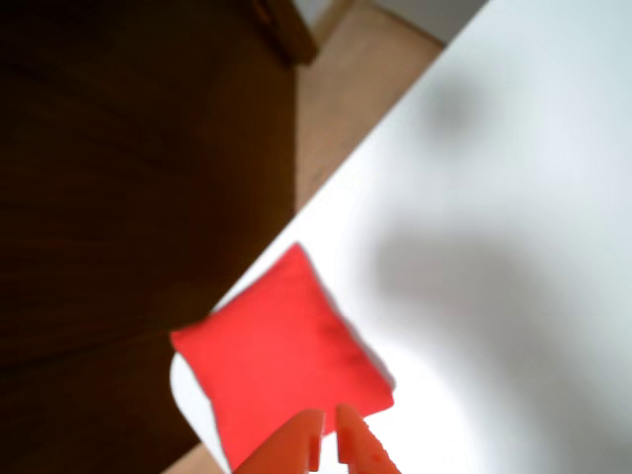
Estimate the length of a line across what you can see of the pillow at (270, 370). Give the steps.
Physical size ≈ 8.2 cm
Edge pixels: (213, 407), (344, 324)
Size in pixels = √((344 - 213)² + (407 - 324)²) = 155 px
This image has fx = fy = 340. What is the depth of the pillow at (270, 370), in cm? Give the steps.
Depth = focal length × physical size / size in pixels = 340 × 8.2 / 155 = 18.0 cm
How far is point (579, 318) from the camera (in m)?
0.168
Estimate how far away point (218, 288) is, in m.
0.545
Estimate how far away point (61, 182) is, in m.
0.328
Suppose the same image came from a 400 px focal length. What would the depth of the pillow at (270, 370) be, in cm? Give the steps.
Depth = focal length × physical size / size in pixels = 400 × 8.2 / 155 = 21.2 cm
